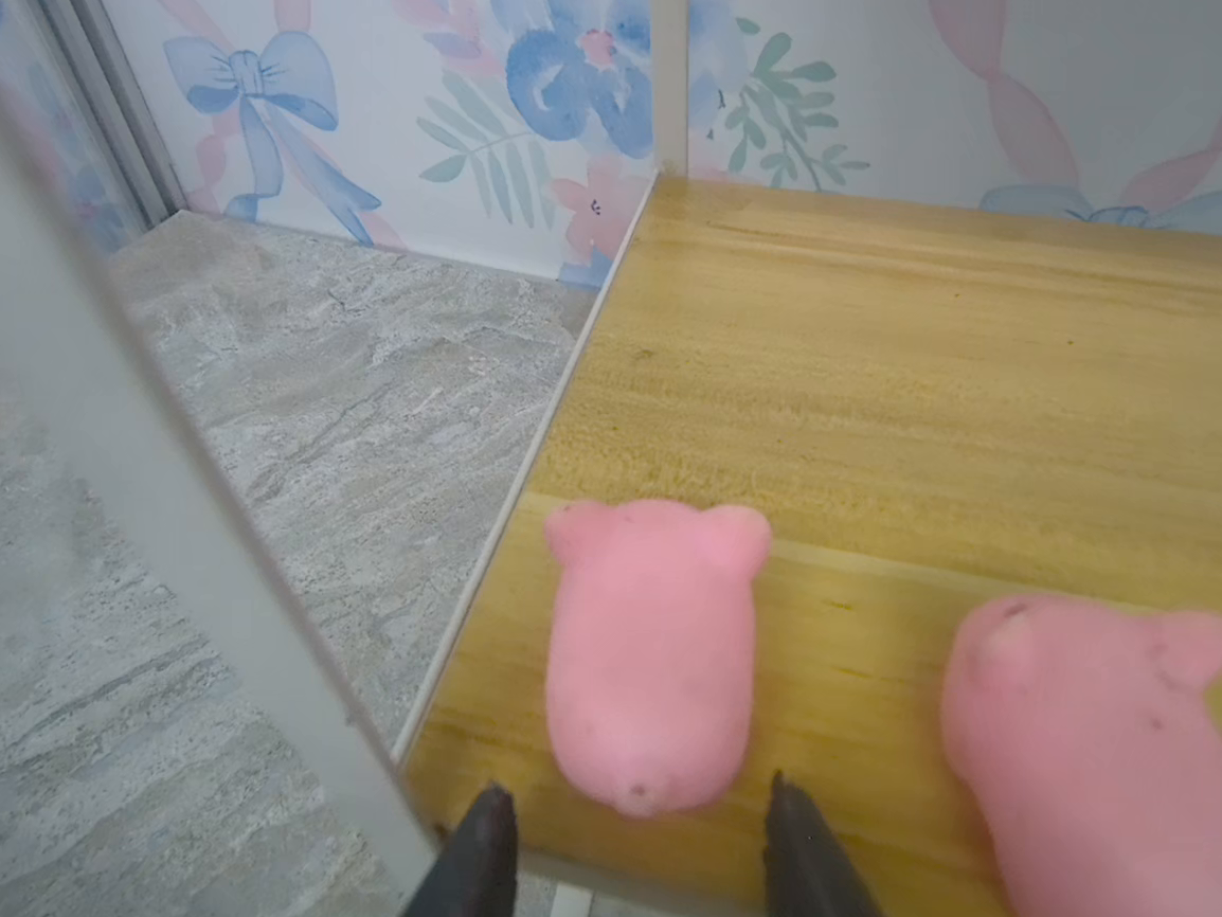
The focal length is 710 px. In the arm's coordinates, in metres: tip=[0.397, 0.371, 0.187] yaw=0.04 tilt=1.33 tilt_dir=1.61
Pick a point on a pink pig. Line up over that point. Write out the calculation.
Pink pig: at (1135, 847)
Going straight down, the gripper lands at: (631, 826)
Error right in the picture ≈ 0.057 m
Error up in the picture ≈ -0.008 m
Picture right, in the arm's axes = (cos(yaw), sin(yaw)) = (cos(0.04), sin(0.04)) = (0.999, 0.040)
Picture up, in the arm's axes = (-sin(yaw), cos(yaw)) = (-0.040, 0.999)
Move = error right × picture right + error up × picture up = 0.057 × (0.999, 0.040) + (-0.008) × (-0.040, 0.999) = (0.057, -0.006) m
Target = tip + move = (0.397, 0.371) + (0.057, -0.006) = (0.454, 0.365) m
Length of the move = √(0.057² + (-0.006)²) = 0.057 m
Lined up to begin with (within 0.02 m)? 0.057 ≥ 0.02, so no
